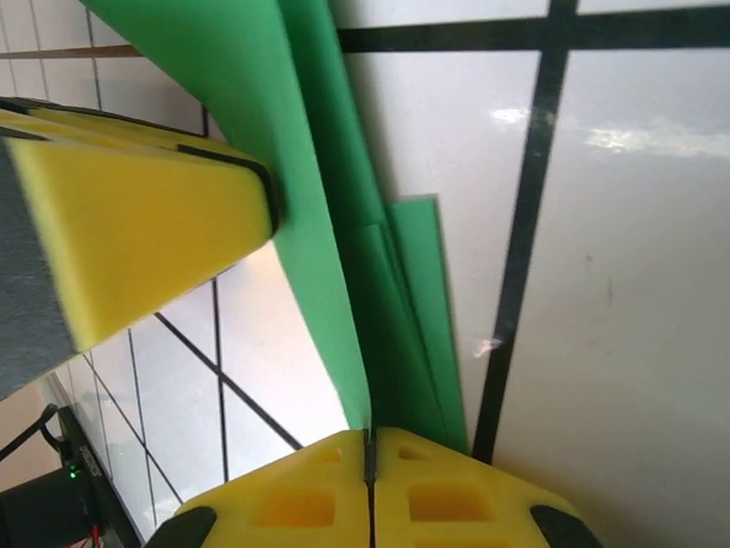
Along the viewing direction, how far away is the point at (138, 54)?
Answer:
The point at (138, 54) sits 16 cm from the camera.
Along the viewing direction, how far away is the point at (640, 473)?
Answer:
The point at (640, 473) sits 6 cm from the camera.
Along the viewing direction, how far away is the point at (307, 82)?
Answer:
The point at (307, 82) sits 9 cm from the camera.
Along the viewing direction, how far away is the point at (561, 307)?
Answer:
The point at (561, 307) sits 7 cm from the camera.
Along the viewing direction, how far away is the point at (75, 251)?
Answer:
The point at (75, 251) sits 8 cm from the camera.
